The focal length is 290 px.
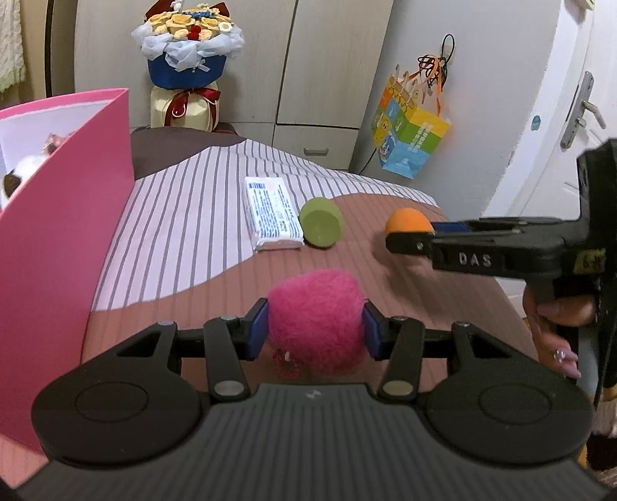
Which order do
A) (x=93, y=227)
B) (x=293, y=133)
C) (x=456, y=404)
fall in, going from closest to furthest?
(x=456, y=404) → (x=93, y=227) → (x=293, y=133)

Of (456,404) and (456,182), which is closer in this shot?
(456,404)

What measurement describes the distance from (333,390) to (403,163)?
730 millimetres

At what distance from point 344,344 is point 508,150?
589 millimetres

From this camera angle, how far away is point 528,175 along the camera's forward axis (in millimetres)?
518

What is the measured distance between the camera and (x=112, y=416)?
0.042 meters

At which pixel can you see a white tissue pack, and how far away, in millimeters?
(272, 214), 245 millimeters

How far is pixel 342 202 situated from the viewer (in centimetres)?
33.3

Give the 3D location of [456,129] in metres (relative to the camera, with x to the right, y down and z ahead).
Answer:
(0.365, -0.272, 0.625)

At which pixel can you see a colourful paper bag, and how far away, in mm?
(409, 143), 665 mm

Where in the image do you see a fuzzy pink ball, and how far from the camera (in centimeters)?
[316,324], 12.9 centimeters

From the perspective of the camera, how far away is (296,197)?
31.5 centimetres

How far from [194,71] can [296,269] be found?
0.559 m

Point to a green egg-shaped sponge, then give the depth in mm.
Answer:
(321, 227), 247 mm

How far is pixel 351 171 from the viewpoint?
1233mm

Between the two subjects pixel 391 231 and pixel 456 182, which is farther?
pixel 456 182

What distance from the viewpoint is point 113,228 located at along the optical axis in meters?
0.214

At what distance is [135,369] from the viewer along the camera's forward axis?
59 millimetres

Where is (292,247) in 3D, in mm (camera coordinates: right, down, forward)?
(-16, 9, 253)

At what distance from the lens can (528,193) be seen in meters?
0.556

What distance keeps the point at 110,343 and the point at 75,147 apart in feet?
0.416

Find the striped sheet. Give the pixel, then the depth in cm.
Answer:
(185,224), 24.4 cm

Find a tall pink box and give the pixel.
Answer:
[58,231]
